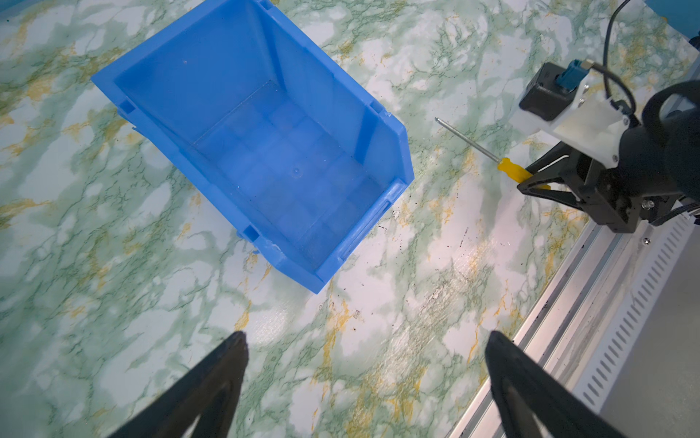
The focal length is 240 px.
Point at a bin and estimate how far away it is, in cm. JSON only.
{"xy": [397, 151], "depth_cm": 23.1}
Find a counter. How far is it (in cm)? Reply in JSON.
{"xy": [417, 303], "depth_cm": 29.7}
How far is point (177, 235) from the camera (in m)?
0.276
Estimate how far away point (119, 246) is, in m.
0.266
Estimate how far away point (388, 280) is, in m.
0.298
